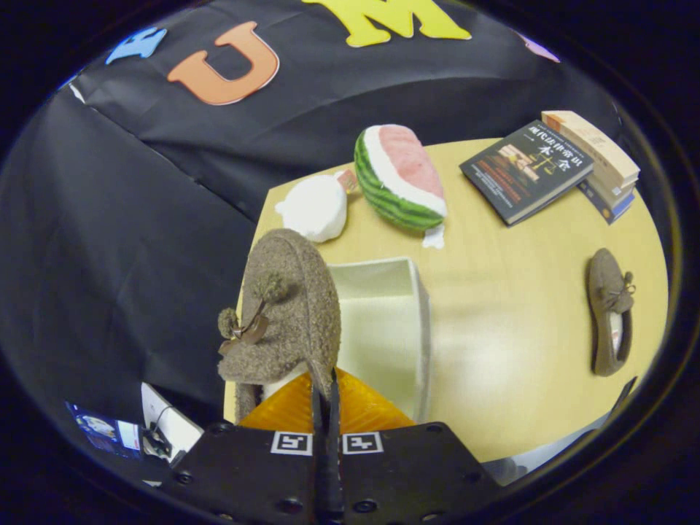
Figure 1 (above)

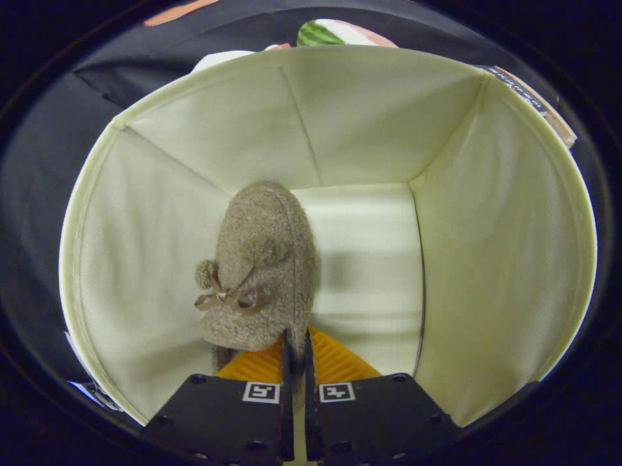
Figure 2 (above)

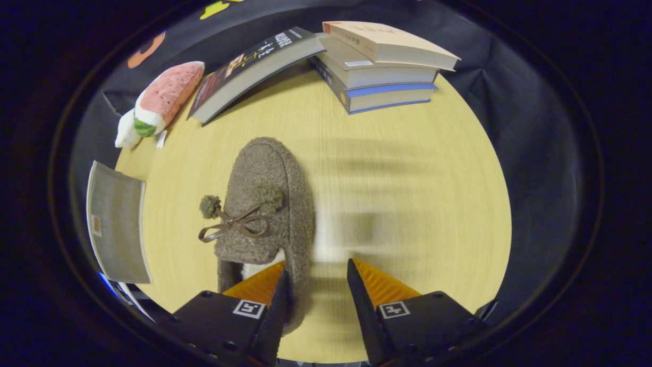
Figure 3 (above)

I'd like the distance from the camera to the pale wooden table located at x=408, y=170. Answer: 199mm.
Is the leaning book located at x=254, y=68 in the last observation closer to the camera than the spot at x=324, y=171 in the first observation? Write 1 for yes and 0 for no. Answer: 1
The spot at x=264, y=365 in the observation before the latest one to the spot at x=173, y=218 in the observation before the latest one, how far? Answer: 118mm.
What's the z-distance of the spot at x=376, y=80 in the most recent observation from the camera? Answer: 189mm.
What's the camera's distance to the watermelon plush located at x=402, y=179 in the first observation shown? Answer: 354mm.
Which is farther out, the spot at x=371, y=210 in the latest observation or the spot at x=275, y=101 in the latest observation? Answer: The spot at x=275, y=101 in the latest observation.
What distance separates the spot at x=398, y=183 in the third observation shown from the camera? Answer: 192mm.
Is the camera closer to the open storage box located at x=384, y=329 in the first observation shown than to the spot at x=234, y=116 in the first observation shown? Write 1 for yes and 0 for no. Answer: 1
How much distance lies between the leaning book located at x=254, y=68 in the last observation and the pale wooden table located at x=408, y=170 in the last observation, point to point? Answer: 276mm.
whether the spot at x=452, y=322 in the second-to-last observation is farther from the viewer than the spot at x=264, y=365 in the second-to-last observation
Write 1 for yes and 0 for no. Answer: 1
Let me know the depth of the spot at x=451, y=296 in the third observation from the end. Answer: 354mm.
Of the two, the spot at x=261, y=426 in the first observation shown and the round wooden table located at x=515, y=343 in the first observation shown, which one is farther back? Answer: The round wooden table located at x=515, y=343 in the first observation shown.
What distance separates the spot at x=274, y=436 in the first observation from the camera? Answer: 57mm.
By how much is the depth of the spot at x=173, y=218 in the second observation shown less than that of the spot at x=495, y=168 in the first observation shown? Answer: 237mm.
